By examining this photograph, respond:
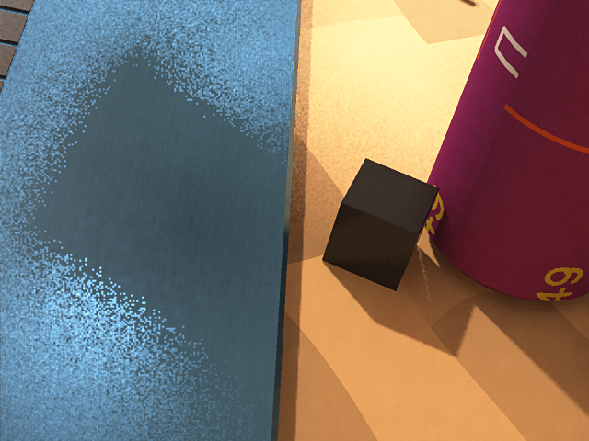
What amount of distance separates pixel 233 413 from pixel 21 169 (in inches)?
4.02

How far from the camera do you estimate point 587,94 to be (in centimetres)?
31.5

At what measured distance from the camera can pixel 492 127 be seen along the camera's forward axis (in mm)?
339

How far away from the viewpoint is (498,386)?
1.127ft

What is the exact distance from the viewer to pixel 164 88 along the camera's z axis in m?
0.39

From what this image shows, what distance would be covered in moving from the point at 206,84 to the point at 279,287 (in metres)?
0.09

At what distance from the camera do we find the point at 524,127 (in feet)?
1.08

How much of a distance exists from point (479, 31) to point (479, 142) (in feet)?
0.50

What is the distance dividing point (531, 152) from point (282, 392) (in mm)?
96

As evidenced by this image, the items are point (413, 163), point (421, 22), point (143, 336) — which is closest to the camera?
point (143, 336)

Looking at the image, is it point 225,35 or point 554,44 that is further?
point 225,35

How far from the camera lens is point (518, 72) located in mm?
326

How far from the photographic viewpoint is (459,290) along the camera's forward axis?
369 millimetres

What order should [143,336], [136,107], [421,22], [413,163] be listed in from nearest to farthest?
[143,336] → [136,107] → [413,163] → [421,22]

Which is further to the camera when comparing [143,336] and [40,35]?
[40,35]

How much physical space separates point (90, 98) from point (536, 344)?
158mm

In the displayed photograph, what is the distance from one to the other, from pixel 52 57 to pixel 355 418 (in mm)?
158

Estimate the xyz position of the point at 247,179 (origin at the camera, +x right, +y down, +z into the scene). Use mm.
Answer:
(-15, -13, 367)

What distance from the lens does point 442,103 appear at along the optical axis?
0.44 metres

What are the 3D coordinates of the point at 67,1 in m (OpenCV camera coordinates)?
(-0.079, -0.076, 0.415)

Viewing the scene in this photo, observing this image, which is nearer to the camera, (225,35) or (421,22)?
(225,35)

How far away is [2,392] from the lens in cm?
28.8

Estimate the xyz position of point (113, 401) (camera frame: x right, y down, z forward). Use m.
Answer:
(-0.044, 0.045, 0.294)
